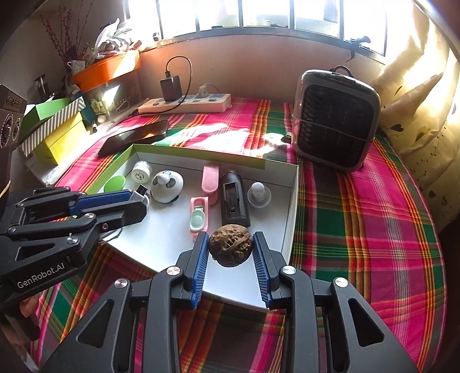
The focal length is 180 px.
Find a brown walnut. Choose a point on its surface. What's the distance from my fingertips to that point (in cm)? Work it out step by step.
Where the fingertips would meet: pixel (230, 241), depth ≈ 12.9 cm
Brown walnut: pixel (231, 248), depth ≈ 10.4 cm
Ahead = object depth − fingertip depth = 10.4 − 12.9 = -2.5 cm
Right of the fingertips ≈ 0.0 cm
Down from the fingertips ≈ -0.2 cm
Total distance = √(ahead² + right² + down²) = √((-2.5)² + 0.0² + (-0.2)²) = 2.5 cm
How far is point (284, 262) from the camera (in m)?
0.088
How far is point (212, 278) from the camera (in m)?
0.142
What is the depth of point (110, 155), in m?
0.297
